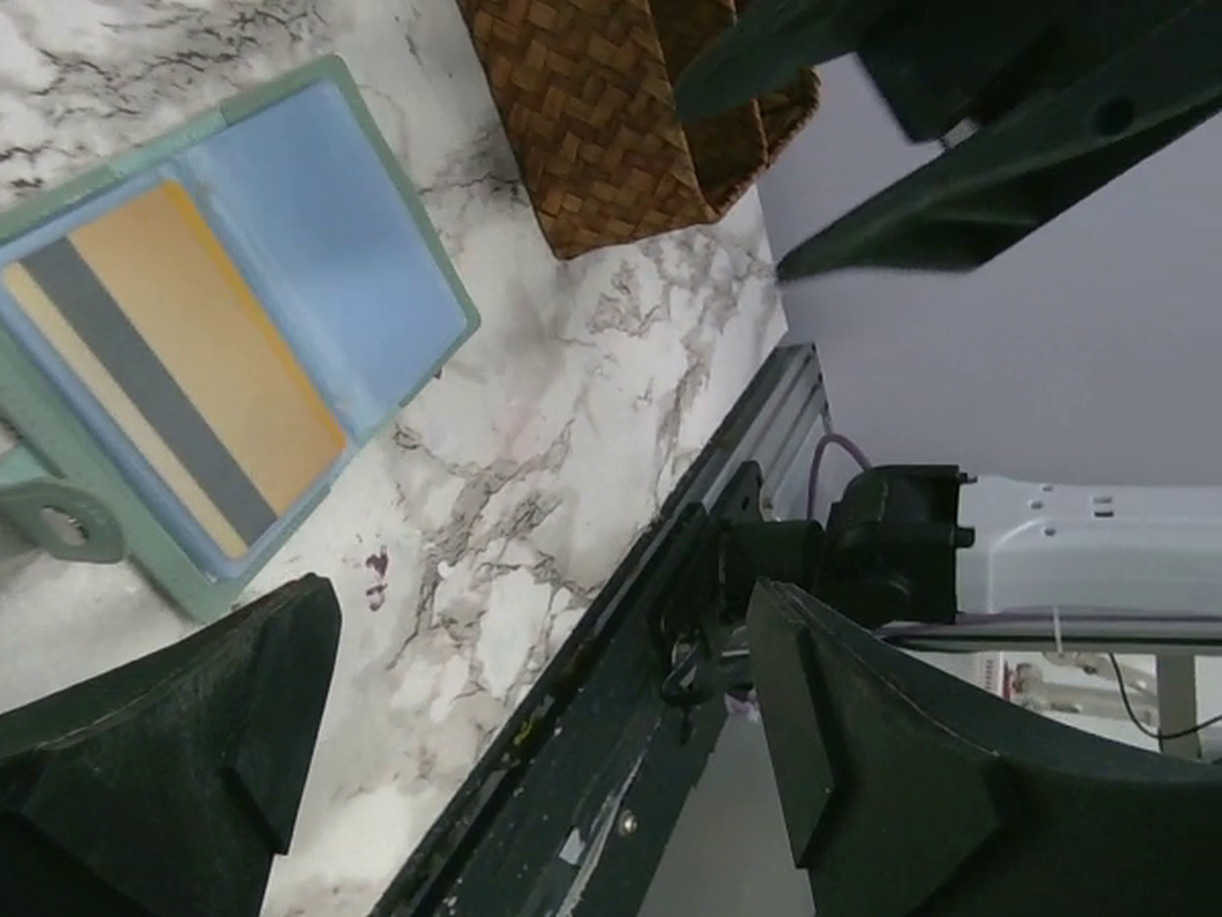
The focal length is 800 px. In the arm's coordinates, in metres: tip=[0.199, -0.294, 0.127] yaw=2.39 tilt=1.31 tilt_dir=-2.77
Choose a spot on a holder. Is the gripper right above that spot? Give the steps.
Holder: at (377, 267)
Spot straight below the gripper: (181, 614)
Gap right in the picture ≈ 0.051 m
Gap up in the picture ≈ 0.116 m
Picture right, in the arm's axes = (cos(yaw), sin(yaw)) = (cos(2.39), sin(2.39)) = (-0.731, 0.683)
Picture up, in the arm's axes = (-sin(yaw), cos(yaw)) = (-0.683, -0.731)
Move = gap right × picture right + gap up × picture up = 0.051 × (-0.731, 0.683) + 0.116 × (-0.683, -0.731) = (-0.117, -0.050) m
Target = tip + move = (0.199, -0.294) + (-0.117, -0.050) = (0.082, -0.344) m
Distance to move = √((-0.117)² + (-0.050)²) = 0.127 m
Lined up (within 0.02 m)? 0.127 ≥ 0.02, so no
